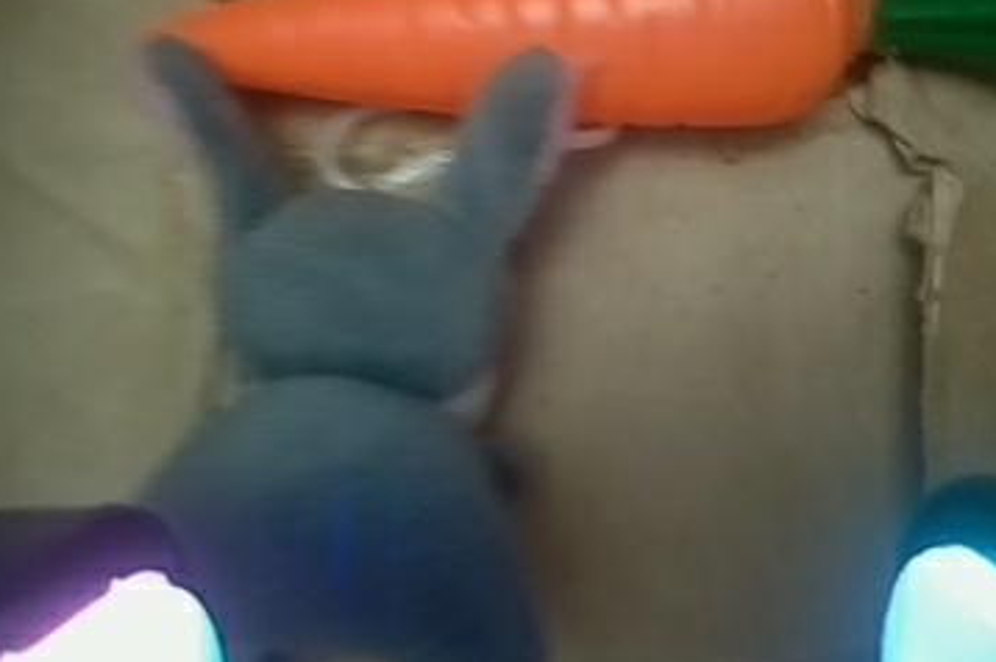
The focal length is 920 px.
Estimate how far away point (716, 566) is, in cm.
14.2
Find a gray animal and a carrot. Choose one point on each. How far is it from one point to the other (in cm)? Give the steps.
Gray animal: at (335, 301), depth ≈ 10.6 cm
Carrot: at (713, 18), depth ≈ 11.9 cm
Gap across the image ≈ 5.9 cm
Depth gap = 11.9 - 10.6 = 1.3 cm
Distance = √(gap across the image² + depth gap²) = √(5.9² + 1.3²) = 6.0 cm
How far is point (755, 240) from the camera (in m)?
0.14
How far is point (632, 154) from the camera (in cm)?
13.7
